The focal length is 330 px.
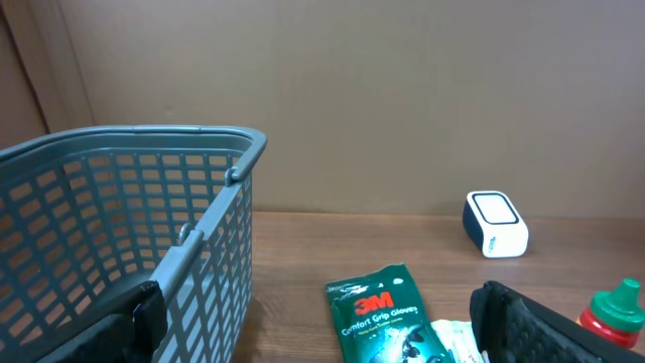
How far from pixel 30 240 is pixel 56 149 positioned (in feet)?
0.397

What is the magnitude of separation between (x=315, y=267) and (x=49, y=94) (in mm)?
627

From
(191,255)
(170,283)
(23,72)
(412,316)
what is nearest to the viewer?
(170,283)

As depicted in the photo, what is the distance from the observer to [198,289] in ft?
0.850

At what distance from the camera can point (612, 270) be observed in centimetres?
59.1

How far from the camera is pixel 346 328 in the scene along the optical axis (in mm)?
466

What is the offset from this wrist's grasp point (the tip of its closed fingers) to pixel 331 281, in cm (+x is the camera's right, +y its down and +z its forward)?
(1.4, 14.2, 48.1)

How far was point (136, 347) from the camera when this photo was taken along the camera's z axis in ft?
0.271

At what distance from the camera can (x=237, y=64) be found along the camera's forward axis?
2.173 ft

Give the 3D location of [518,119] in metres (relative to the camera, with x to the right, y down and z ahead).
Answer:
(0.401, -0.129, 0.668)

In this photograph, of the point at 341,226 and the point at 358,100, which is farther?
the point at 341,226

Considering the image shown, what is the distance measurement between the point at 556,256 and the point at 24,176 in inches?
33.86

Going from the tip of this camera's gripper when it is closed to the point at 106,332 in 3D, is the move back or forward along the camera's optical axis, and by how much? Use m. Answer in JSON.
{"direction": "back", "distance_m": 0.025}

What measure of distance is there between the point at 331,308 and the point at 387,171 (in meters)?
0.343

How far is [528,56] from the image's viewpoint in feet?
2.022

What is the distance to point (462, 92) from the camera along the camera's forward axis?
0.653 m

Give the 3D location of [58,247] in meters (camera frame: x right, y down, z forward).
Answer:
(-0.363, 0.090, 0.444)

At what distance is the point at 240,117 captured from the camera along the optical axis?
2.333 feet

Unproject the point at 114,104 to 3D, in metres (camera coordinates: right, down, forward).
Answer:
(-0.464, -0.173, 0.720)

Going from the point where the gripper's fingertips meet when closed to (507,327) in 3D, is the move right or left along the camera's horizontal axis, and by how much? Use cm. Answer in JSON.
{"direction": "right", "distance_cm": 4.8}

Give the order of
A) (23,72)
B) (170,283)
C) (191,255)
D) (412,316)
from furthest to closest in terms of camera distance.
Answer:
(23,72), (412,316), (191,255), (170,283)

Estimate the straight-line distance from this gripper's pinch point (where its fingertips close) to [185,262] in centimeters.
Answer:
14.5

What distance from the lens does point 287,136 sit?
72.2cm

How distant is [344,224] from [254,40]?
0.429 meters

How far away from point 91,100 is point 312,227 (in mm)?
569

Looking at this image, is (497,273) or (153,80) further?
(153,80)
